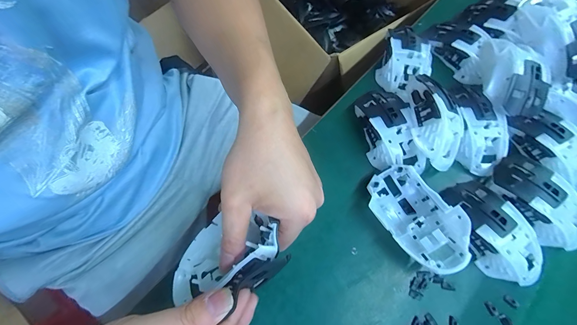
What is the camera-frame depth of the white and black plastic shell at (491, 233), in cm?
29.2
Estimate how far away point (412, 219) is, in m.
0.271
